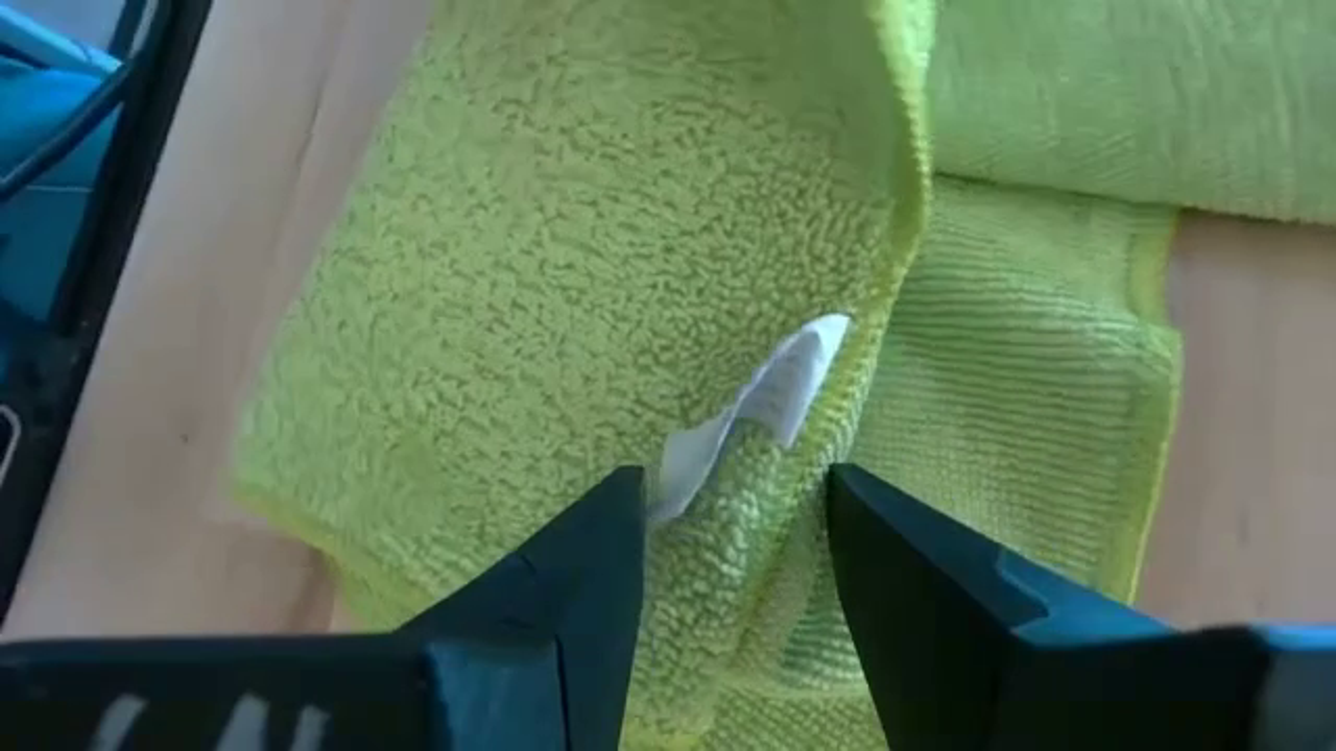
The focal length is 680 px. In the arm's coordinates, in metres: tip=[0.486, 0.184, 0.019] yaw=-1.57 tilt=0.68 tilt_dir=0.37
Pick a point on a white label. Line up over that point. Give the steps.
White label: pixel (777, 395)
Where the gripper would land: (739, 493)
Offset right in the image ≈ 0.007 m
Offset up in the image ≈ 0.015 m
Image right, in the arm's axes = (cos(yaw), sin(yaw)) = (cos(-1.57), sin(-1.57)) = (0.001, -1.000)
Image up, in the arm's axes = (-sin(yaw), cos(yaw)) = (1.000, 0.001)
Move = offset right × image right + offset up × image up = 0.007 × (0.001, -1.000) + 0.015 × (1.000, 0.001) = (0.015, -0.007) m
New position = tip + move = (0.486, 0.184) + (0.015, -0.007) = (0.501, 0.177) m
Length of the move = √(0.015² + (-0.007)²) = 0.017 m
Already lined up (within 0.02 m)? 0.017 < 0.02, so yes
